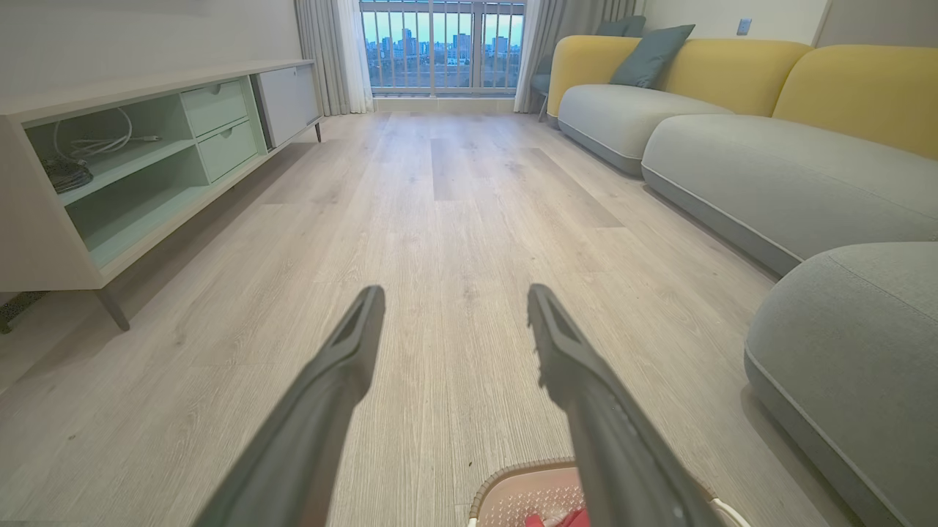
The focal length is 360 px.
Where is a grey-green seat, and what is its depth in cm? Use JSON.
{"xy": [841, 341], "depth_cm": 49.7}
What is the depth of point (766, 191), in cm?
108.5
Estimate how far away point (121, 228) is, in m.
0.926
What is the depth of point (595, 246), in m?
1.273
